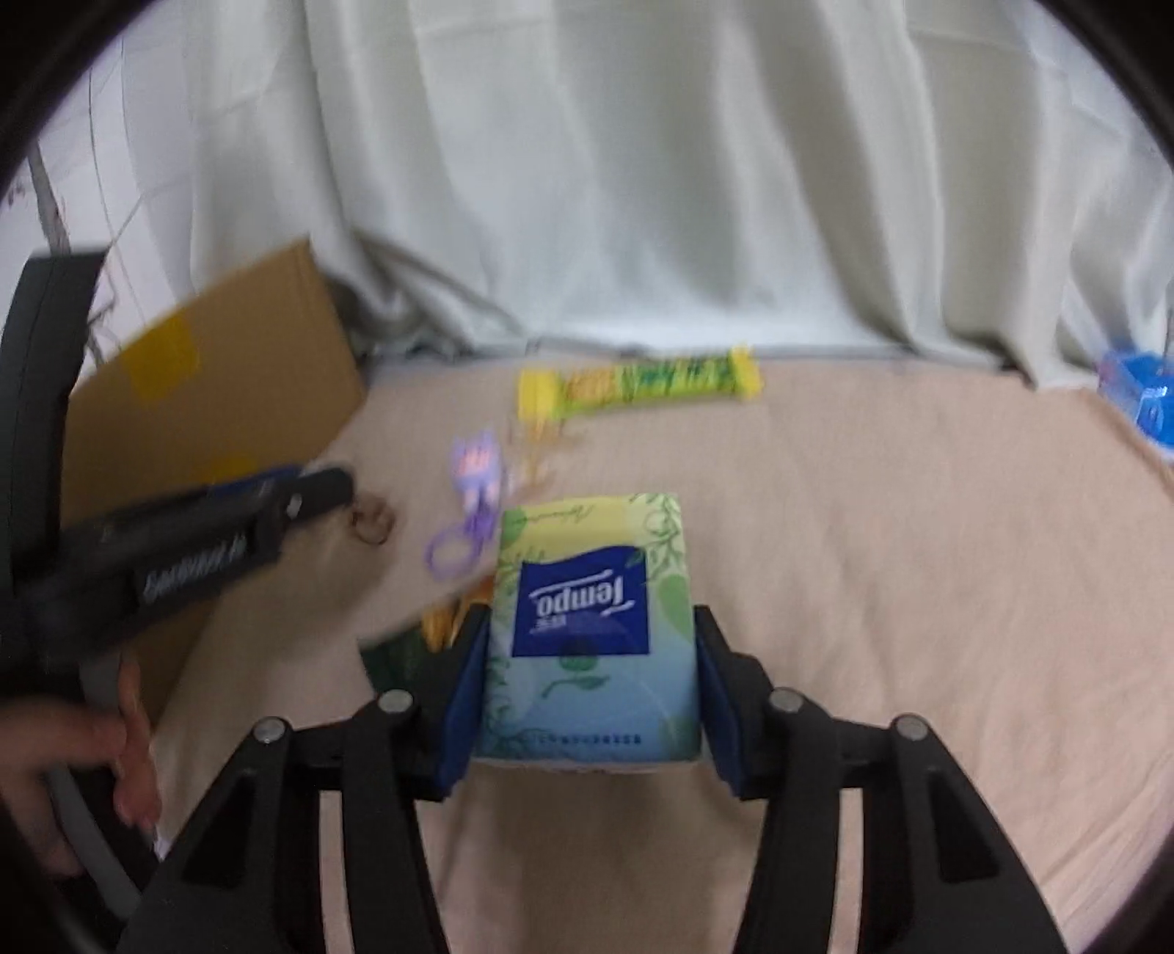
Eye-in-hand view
Give your best guess for how wide the tissue pack at (593, 650) is. Measure in inches. 1.9 in.
How far off is the tissue pack at (593, 650) from whoever took this picture, in inches? 3.7 in.
Along the viewing direction, how far away is the cardboard box, in inches? 8.7 in.
